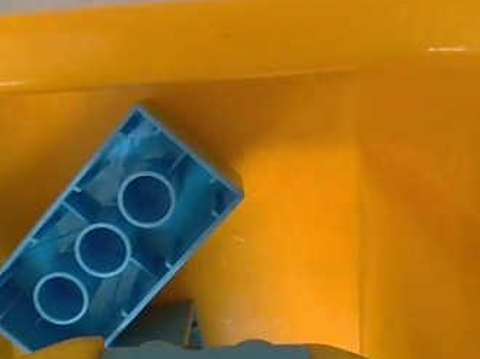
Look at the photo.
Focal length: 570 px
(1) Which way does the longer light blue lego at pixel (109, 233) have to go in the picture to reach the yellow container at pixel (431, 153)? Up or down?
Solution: up
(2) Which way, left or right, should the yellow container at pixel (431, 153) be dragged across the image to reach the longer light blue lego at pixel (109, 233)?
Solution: left
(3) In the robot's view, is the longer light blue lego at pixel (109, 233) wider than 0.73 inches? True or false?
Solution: true
